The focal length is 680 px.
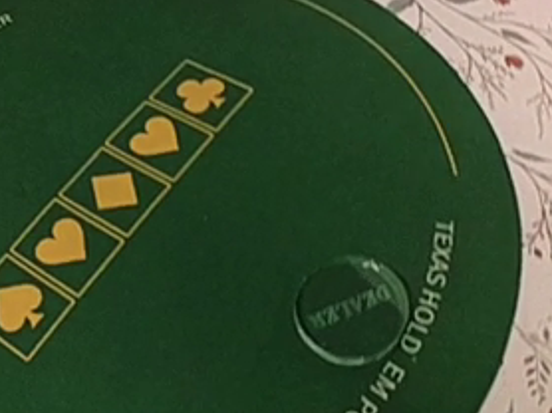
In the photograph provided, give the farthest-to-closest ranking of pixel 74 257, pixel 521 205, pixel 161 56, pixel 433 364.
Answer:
pixel 161 56, pixel 521 205, pixel 74 257, pixel 433 364

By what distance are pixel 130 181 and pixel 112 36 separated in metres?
0.13

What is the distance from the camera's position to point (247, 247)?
37.6 centimetres

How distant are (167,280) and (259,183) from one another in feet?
0.27

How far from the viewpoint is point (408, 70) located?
0.46 meters

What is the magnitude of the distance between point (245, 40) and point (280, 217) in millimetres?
150

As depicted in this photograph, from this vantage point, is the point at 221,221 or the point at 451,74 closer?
the point at 221,221

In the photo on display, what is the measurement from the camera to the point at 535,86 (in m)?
0.45

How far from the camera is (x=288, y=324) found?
351mm

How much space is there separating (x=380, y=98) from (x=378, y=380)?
19.2cm

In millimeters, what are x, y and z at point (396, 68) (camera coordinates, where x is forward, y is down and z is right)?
(456, -95, 83)

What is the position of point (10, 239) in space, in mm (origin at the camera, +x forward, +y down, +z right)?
(376, 19, -155)

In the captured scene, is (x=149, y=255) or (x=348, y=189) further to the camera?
(x=348, y=189)

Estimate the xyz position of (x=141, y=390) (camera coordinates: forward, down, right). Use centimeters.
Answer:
(32.9, 9.2, -6.8)

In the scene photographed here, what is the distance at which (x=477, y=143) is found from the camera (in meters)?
0.42

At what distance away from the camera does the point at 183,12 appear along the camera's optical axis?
1.593 ft

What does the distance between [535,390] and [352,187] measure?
0.16m

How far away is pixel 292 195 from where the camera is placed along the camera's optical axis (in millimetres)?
396

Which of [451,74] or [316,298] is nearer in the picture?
[316,298]

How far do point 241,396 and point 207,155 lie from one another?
15.2 centimetres

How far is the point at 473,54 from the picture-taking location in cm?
46.8

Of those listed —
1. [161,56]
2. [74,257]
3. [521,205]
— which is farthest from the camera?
[161,56]

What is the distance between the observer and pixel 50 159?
40.8 cm
